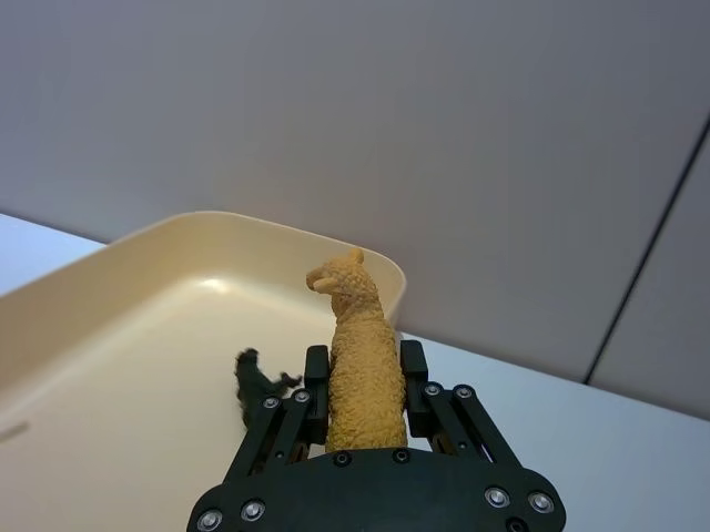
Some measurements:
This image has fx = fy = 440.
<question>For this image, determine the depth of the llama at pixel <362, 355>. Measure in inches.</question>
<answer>approximately 6.5 in</answer>
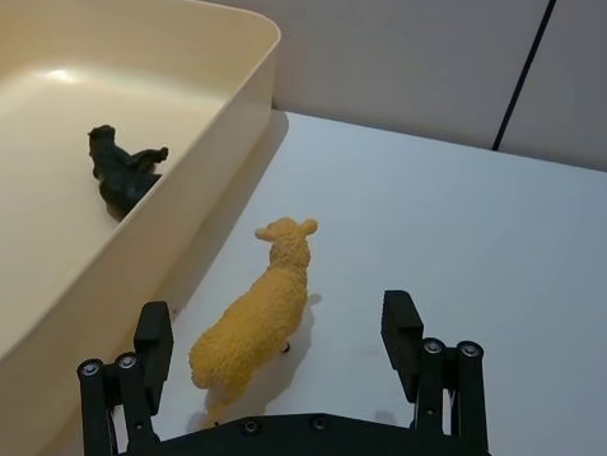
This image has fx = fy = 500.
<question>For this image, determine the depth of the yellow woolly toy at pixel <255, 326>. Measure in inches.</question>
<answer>approximately 8.4 in</answer>
